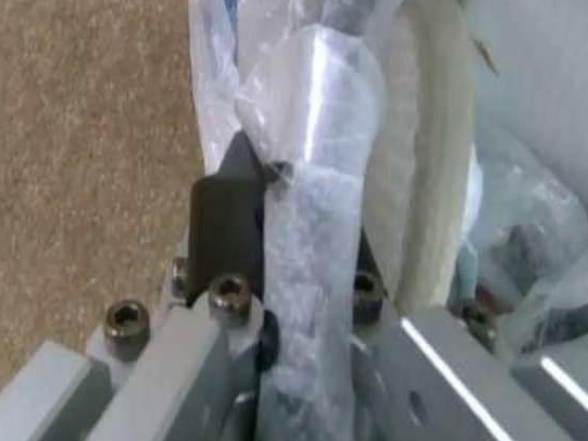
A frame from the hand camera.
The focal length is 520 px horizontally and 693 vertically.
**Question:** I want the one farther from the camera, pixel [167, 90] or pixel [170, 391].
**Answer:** Pixel [167, 90]

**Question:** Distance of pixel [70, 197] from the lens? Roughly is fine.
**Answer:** 296mm

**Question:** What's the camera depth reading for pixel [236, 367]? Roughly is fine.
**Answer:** 95mm

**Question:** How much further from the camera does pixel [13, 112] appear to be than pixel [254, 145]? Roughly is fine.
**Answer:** 167mm

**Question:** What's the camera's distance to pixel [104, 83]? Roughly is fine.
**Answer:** 311mm

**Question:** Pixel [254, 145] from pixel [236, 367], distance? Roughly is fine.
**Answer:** 42mm

